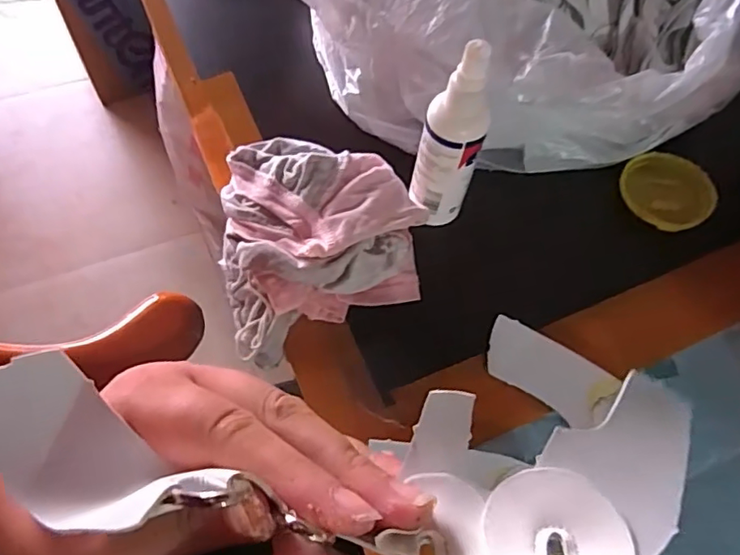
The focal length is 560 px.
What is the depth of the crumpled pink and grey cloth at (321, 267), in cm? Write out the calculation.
Edges: (277, 137), (277, 368)
Physical span ≈ 14.9 cm
Span in the image = 368 − 137 = 231 px
Depth = focal length × physical span / span in the image = 560 × 14.9 / 231 = 36.1 cm
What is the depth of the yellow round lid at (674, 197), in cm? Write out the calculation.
Edges: (619, 193), (718, 193)
Physical span ≈ 7.1 cm
Span in the image = 718 − 619 = 99 px
Depth = focal length × physical span / span in the image = 560 × 7.1 / 99 = 40.2 cm
